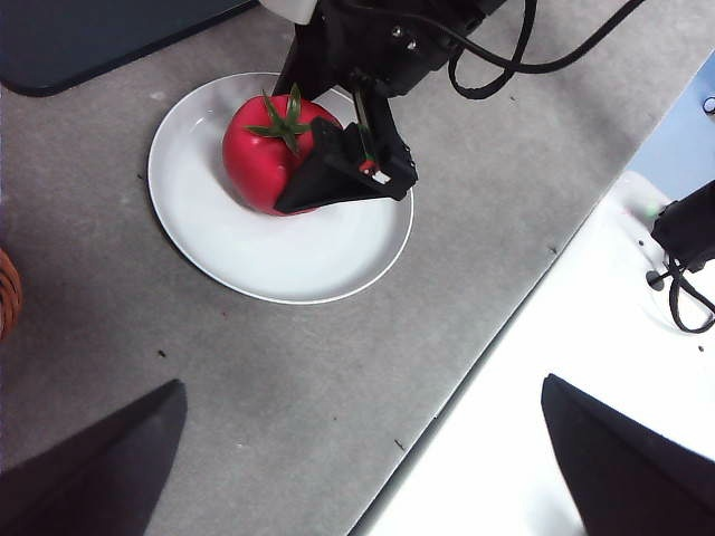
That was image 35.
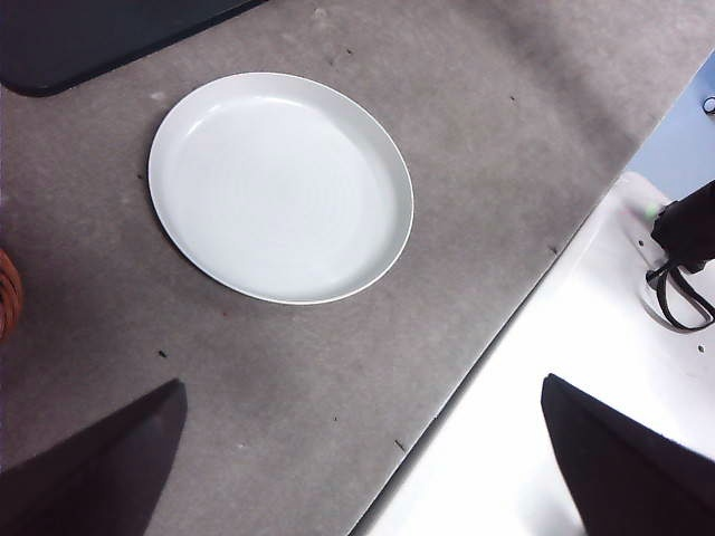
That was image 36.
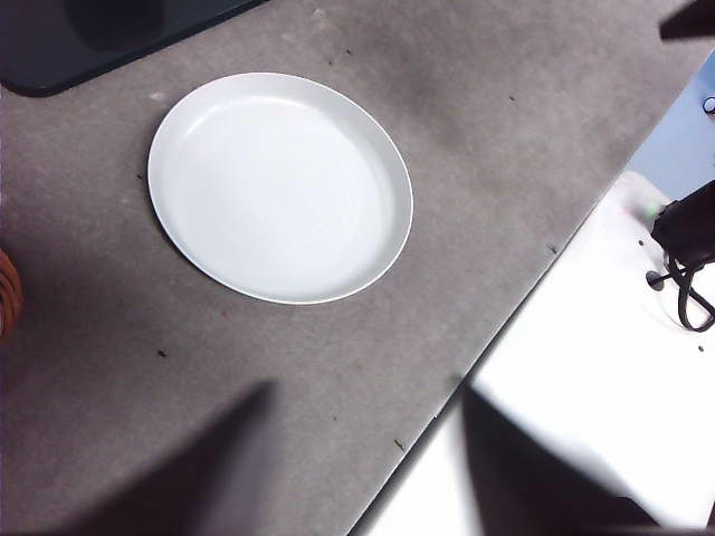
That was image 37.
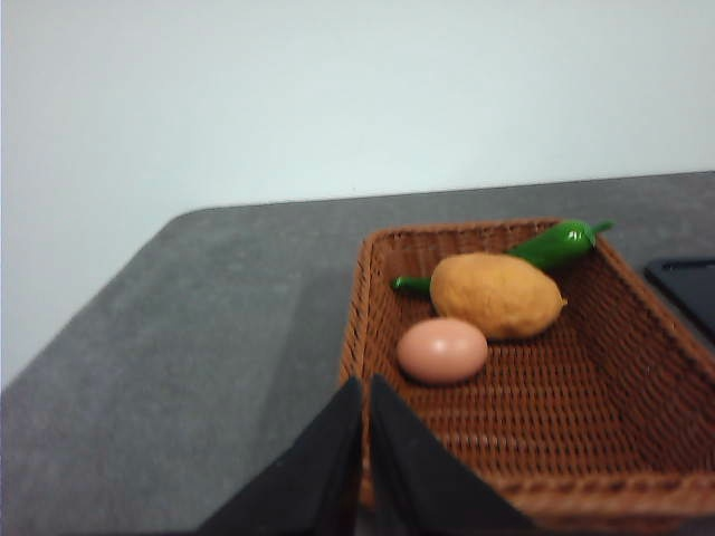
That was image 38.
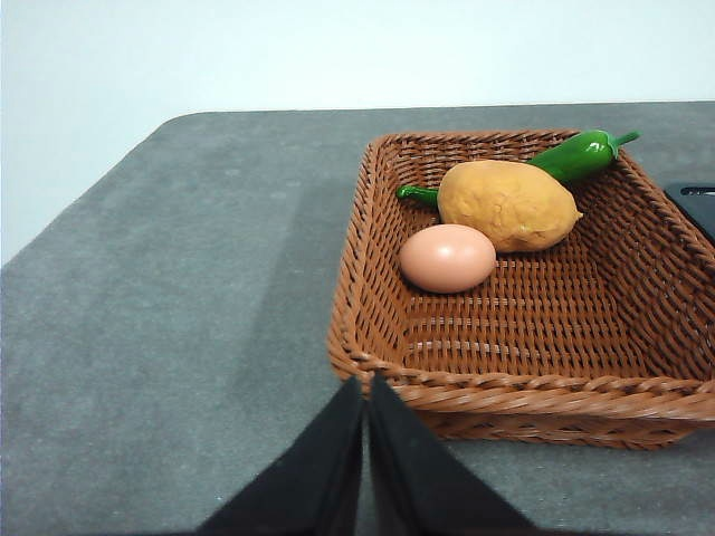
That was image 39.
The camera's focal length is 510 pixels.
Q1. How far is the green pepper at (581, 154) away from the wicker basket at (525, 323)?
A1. 14.7 centimeters

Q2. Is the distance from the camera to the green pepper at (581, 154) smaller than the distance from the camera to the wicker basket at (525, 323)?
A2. no

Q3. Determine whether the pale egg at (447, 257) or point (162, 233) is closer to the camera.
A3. the pale egg at (447, 257)

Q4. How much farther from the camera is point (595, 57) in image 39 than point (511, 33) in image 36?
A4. 13.0 centimeters

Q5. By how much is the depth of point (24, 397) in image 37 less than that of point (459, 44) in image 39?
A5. 38.7 centimeters

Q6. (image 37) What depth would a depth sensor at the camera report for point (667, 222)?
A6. 47.5 centimeters

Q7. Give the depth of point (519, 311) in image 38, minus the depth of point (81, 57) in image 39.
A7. -32.6 centimeters

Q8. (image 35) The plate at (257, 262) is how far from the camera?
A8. 34.3 centimeters

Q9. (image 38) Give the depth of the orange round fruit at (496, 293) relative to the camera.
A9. 34.7 centimeters

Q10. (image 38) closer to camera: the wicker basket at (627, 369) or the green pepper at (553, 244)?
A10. the wicker basket

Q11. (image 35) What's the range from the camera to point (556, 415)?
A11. 11.2 centimeters

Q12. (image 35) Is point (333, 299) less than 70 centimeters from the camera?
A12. yes

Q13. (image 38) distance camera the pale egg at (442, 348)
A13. 32.1 centimeters

